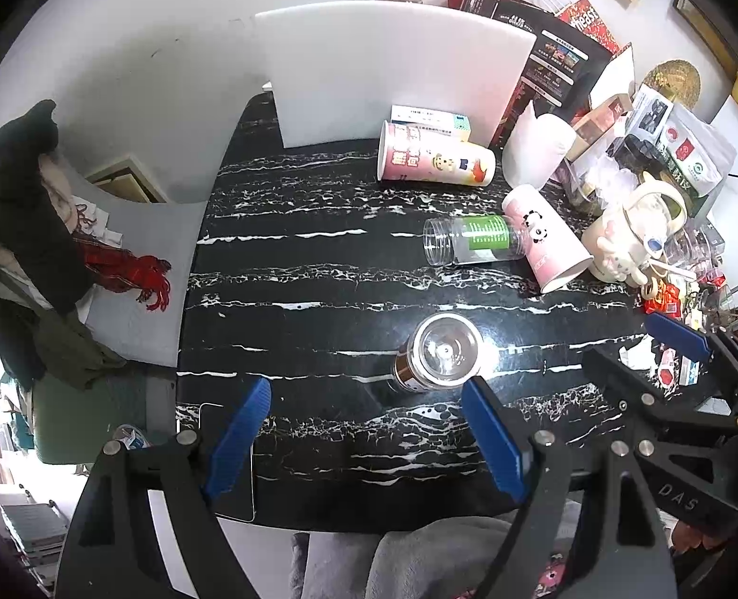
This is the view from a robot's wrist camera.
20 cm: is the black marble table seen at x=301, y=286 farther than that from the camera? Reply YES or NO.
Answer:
YES
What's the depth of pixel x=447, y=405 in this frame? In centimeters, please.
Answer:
Approx. 30.9 cm
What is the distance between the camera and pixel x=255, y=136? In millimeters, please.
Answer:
Approx. 446 mm
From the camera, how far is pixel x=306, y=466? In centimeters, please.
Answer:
Approx. 28.4 cm
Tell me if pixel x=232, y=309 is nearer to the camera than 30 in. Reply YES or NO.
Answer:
YES
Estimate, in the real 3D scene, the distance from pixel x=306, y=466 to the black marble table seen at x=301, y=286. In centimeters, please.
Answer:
Approx. 21.7 cm
